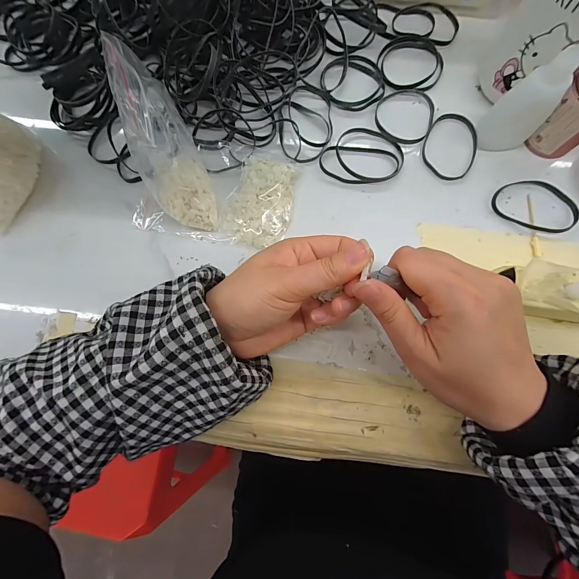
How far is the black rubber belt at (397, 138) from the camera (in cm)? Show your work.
Edge pixels: (374, 117), (433, 117)
Actual size ≈ 5.8 cm
Size in pixels = 433 - 374 = 59 px
Focal length ≈ 280 px
Depth = focal length × actual size / size in pixels = 280 × 5.8 / 59 = 27.5 cm
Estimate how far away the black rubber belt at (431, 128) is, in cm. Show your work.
Edge pixels: (449, 113), (449, 181)
Actual size ≈ 6.4 cm
Size in pixels = 181 - 113 = 68 px
Depth = focal length × actual size / size in pixels = 280 × 6.4 / 68 = 26.4 cm
